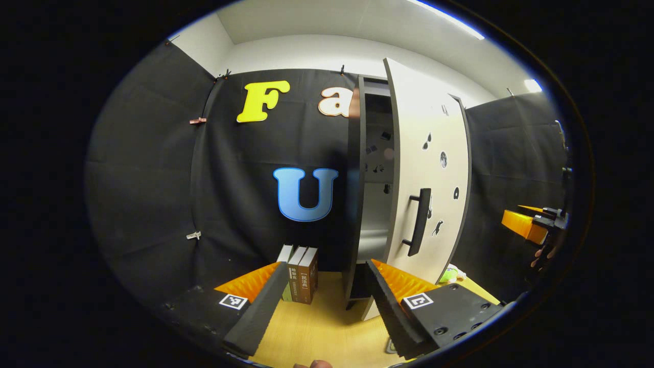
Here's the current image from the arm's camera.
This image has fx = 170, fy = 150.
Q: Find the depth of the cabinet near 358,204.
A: 41.8 cm
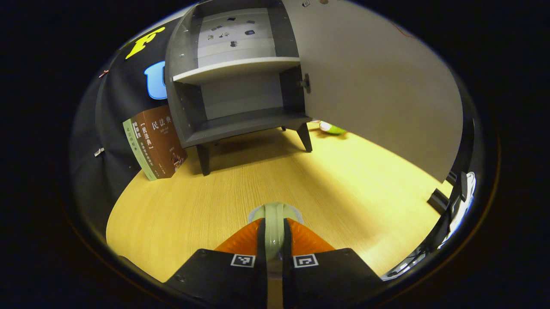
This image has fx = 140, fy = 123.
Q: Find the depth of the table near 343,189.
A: 26.5 cm
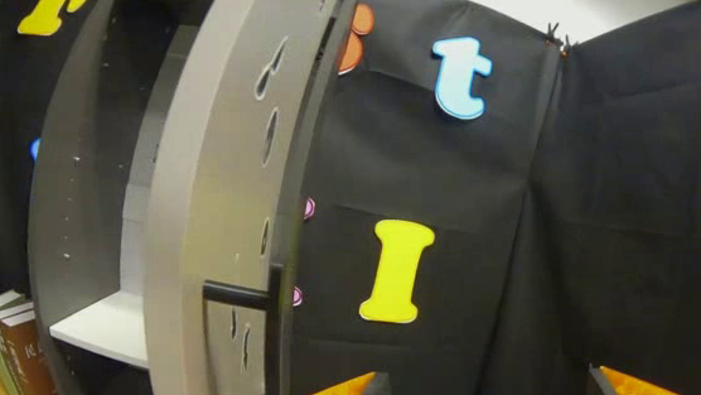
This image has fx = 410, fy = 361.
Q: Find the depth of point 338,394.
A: 13.0 cm
